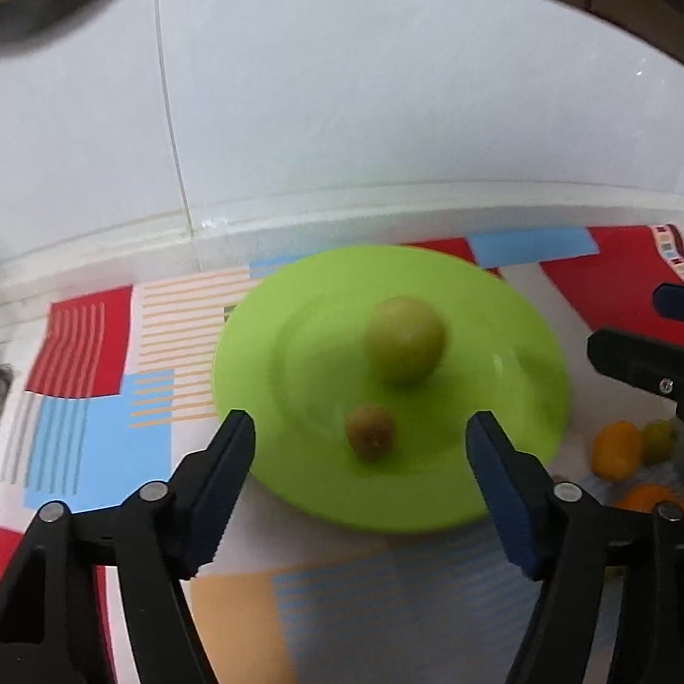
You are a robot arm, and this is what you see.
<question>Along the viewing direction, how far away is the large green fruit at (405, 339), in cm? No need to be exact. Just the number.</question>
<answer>21</answer>
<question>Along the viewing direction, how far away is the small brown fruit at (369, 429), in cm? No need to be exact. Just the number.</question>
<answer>18</answer>
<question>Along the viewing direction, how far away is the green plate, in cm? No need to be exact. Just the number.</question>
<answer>24</answer>
